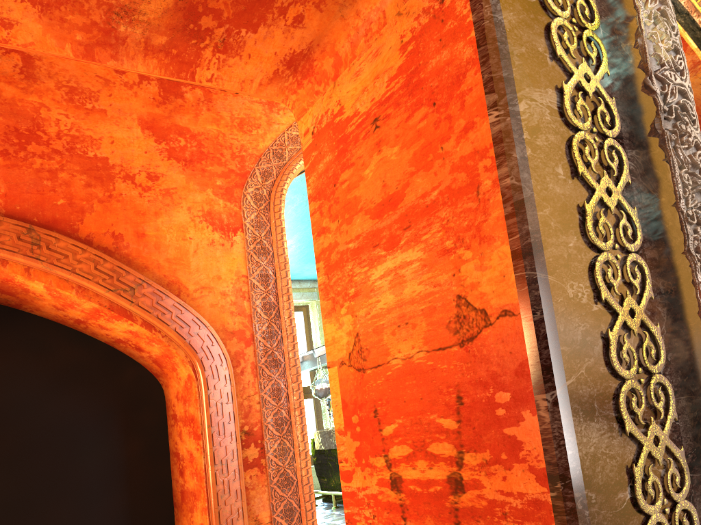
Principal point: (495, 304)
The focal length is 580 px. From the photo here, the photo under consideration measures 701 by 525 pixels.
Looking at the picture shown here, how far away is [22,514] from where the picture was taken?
372 centimetres

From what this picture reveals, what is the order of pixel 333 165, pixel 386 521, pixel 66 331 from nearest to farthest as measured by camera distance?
pixel 386 521 < pixel 333 165 < pixel 66 331

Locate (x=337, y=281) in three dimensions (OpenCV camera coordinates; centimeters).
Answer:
(-56, -8, 210)

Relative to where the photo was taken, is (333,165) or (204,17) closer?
(204,17)

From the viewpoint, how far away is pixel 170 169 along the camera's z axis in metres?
3.96

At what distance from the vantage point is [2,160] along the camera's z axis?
337 centimetres

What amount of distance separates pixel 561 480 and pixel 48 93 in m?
4.06

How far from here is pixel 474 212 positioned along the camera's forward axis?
152 cm

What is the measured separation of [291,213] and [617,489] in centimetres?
798

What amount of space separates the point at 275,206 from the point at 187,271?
78 centimetres

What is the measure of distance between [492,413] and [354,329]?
0.73 m

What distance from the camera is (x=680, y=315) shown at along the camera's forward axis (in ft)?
5.75

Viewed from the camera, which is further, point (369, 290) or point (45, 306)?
point (45, 306)

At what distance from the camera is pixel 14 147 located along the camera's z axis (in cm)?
342

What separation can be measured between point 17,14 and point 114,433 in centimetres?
331

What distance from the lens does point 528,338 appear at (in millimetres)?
1384

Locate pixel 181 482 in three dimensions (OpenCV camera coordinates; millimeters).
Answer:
(-2147, 1255, 4088)

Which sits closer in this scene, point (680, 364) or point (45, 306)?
point (680, 364)

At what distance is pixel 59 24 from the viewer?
66.4 inches

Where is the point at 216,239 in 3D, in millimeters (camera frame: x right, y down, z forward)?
(-1922, -451, 4066)

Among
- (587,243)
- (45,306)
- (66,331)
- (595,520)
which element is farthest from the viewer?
(66,331)

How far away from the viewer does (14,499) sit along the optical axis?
3.71 meters

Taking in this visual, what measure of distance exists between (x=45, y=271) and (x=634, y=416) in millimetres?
3553
